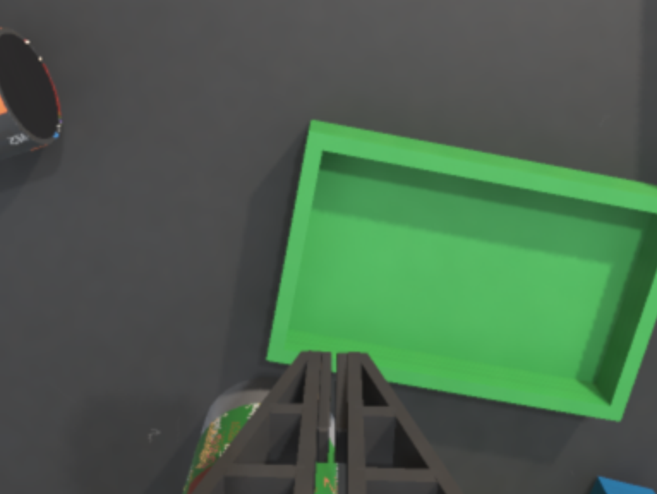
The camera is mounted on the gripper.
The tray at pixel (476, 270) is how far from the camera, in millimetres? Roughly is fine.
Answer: about 225 millimetres
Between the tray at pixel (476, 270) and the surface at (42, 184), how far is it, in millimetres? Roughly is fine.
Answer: about 136 millimetres
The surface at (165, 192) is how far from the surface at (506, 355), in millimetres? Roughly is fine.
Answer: about 120 millimetres
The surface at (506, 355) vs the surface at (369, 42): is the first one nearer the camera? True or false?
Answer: false
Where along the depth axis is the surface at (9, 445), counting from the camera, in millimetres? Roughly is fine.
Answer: about 255 millimetres
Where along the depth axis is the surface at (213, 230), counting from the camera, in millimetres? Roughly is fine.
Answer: about 225 millimetres
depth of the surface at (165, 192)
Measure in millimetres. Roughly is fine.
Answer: about 221 millimetres
